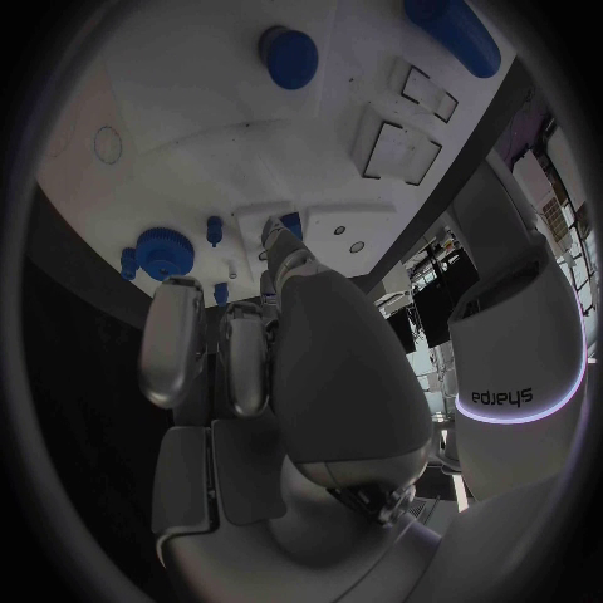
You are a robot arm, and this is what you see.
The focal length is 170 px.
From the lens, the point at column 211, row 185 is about 104 mm away.
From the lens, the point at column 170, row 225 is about 117 mm away.
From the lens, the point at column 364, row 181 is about 133 mm away.
